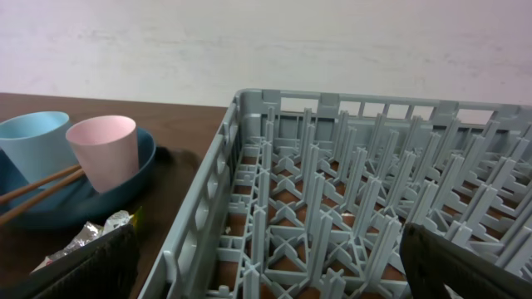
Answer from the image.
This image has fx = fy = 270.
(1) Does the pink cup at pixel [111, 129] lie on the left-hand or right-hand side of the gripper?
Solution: Left.
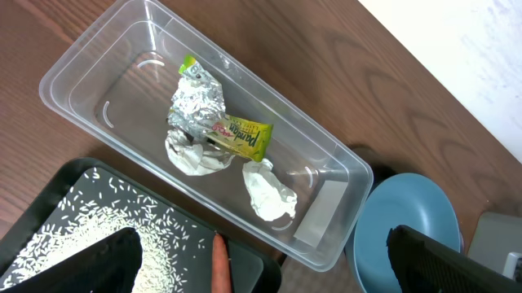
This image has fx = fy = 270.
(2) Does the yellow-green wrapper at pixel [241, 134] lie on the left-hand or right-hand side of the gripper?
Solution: Left.
